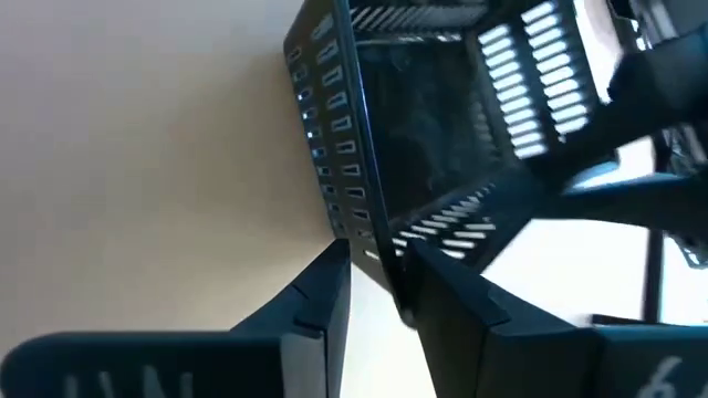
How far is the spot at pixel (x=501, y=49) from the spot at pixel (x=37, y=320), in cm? 21.0 cm
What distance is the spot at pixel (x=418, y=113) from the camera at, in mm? 169 mm
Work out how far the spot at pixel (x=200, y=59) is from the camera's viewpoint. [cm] 10.7 cm
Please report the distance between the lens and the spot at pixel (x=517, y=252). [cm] 24.2 cm
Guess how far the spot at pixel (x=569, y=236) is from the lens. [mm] 302 mm
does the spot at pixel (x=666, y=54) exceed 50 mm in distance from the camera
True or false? True
